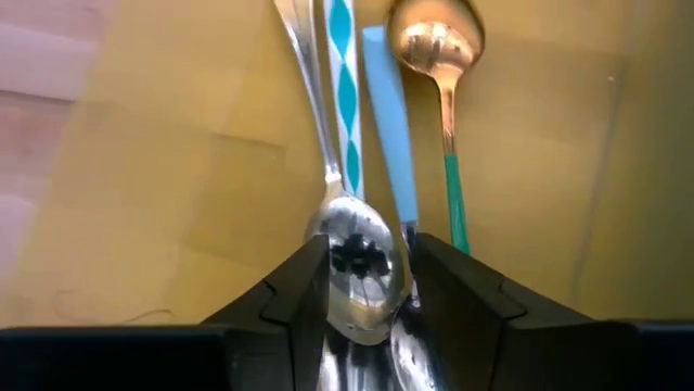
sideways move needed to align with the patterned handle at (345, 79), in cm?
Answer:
1.1 left
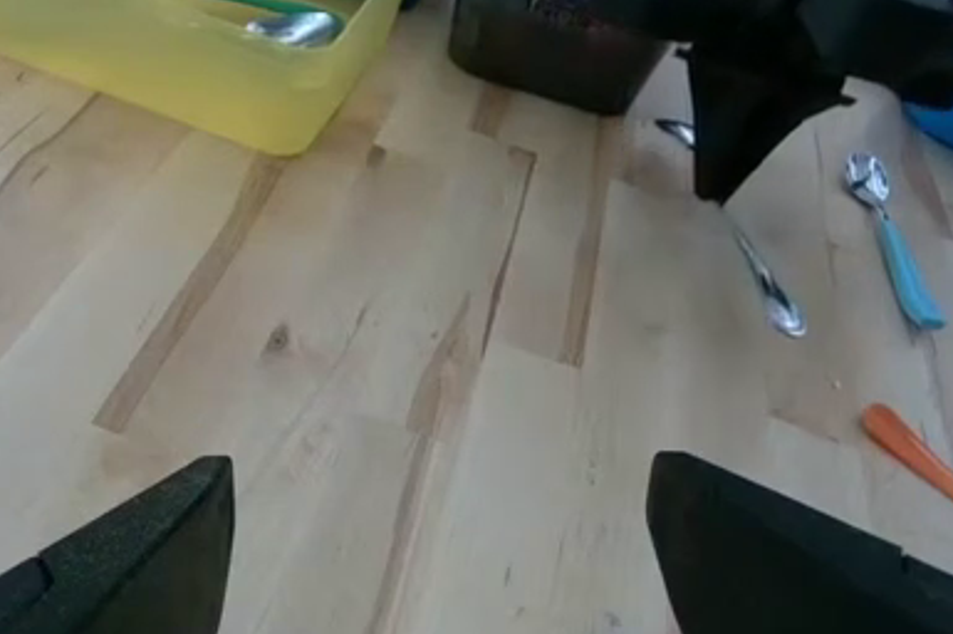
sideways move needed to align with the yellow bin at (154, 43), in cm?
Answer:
11.6 left
